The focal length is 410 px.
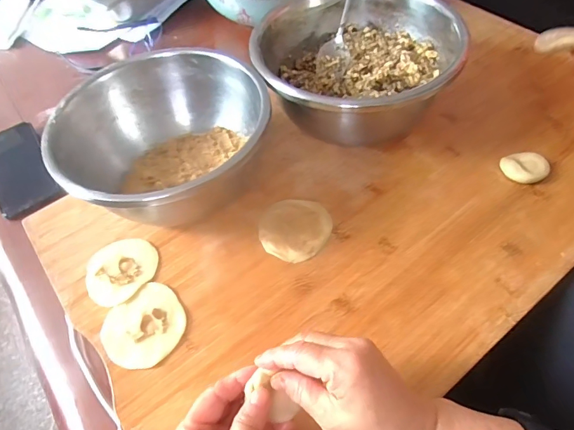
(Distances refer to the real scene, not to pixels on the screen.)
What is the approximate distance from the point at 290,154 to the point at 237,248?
15.0 cm

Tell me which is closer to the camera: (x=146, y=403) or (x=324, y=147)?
(x=146, y=403)

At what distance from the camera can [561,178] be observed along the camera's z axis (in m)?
0.460

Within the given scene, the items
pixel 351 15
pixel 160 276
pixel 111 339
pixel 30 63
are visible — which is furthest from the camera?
pixel 30 63

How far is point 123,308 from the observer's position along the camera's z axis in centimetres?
41.2

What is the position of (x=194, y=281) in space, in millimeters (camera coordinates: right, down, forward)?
(-96, 71, 429)

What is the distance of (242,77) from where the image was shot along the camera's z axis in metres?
0.472

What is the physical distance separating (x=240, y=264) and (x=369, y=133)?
225 millimetres

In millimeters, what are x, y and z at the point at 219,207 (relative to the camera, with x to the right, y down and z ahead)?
(-78, -9, 476)

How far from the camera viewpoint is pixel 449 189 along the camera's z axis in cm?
46.8

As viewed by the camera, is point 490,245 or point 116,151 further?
point 116,151

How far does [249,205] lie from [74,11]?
0.584 metres

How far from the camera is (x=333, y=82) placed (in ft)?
1.770

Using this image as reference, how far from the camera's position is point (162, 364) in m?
0.381

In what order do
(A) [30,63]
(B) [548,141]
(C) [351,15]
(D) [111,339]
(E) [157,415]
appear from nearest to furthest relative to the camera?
(E) [157,415] < (D) [111,339] < (B) [548,141] < (C) [351,15] < (A) [30,63]

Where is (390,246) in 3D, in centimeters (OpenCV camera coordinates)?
(11.0, 3.4, 43.0)

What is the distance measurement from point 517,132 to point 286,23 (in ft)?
1.061

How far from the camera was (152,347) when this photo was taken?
38.8cm

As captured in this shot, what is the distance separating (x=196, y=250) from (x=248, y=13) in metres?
0.421

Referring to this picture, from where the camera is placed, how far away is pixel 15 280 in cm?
48.7

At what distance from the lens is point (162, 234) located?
468 millimetres

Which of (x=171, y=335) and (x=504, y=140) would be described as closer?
(x=171, y=335)

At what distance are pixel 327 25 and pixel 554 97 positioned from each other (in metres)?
0.321
